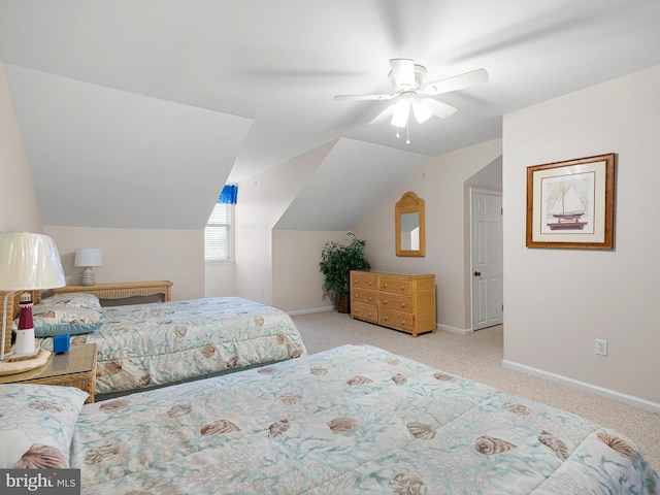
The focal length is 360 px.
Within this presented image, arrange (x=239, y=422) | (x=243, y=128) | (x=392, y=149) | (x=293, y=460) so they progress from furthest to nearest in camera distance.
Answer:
(x=392, y=149)
(x=243, y=128)
(x=239, y=422)
(x=293, y=460)

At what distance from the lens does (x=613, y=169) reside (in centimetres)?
271

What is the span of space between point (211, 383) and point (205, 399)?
186 millimetres

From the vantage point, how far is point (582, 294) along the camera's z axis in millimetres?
2934

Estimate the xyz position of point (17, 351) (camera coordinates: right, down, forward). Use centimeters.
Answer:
(-155, 51, 181)

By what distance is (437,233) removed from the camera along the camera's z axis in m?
5.04

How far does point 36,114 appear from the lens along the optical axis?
116 inches

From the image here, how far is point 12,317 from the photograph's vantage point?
230 centimetres

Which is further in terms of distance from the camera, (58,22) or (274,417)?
(58,22)

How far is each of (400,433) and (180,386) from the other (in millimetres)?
1009

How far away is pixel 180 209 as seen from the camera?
469cm

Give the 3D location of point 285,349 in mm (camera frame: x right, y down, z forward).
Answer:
(-380, 860, 3084)

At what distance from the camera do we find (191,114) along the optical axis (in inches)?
130

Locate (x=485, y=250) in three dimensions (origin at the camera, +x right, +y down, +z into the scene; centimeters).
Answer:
(213, 4, 499)

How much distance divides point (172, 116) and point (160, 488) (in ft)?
10.2

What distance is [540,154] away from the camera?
3168 millimetres

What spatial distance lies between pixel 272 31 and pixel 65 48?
133 centimetres

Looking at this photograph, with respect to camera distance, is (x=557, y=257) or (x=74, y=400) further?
(x=557, y=257)

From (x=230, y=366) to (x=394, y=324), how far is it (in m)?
2.71

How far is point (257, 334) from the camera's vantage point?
9.86 feet

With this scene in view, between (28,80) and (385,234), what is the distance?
4.61 meters

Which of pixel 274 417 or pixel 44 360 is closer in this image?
pixel 274 417

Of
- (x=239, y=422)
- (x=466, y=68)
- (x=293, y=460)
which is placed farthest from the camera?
(x=466, y=68)
